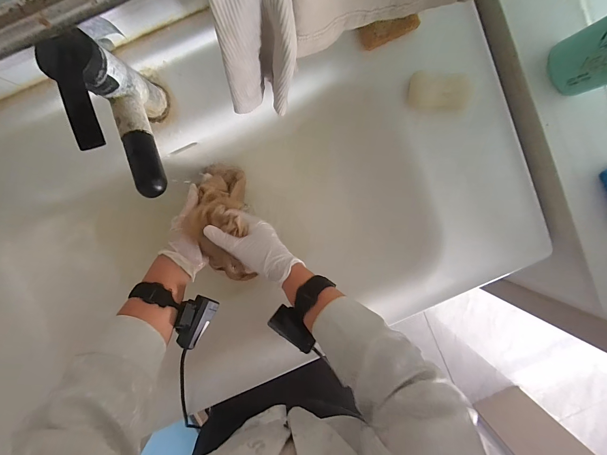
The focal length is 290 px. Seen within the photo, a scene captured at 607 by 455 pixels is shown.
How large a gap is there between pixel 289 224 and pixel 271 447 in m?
0.37

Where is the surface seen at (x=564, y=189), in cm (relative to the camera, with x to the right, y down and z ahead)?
(38.2, -5.6, 43.0)

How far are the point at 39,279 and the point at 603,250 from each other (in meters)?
0.86

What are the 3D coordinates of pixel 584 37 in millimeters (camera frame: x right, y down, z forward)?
(336, -228, 352)

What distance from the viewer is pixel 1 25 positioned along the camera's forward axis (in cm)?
14.7

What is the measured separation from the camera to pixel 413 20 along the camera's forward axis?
1.247 ft

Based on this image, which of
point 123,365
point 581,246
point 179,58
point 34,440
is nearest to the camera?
point 34,440

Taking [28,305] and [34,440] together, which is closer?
[34,440]

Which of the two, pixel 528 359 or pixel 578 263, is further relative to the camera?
pixel 528 359

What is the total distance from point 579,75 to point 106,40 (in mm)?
545

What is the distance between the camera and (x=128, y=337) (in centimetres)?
33.2

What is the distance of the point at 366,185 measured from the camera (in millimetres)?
517

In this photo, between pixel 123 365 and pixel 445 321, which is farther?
pixel 445 321

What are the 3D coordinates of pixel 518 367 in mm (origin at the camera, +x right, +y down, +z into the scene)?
(1024, 668, 1403)

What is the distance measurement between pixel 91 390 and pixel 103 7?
0.33m

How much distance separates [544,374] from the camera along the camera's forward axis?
1.40m

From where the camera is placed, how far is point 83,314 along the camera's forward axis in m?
0.51

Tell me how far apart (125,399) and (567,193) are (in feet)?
2.04

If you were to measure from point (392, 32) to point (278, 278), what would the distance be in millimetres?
355

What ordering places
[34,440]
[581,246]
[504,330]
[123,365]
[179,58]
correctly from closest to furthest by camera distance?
[34,440], [123,365], [179,58], [581,246], [504,330]

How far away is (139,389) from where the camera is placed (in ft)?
1.03

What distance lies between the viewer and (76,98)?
0.23 m

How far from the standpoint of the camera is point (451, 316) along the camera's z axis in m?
1.34
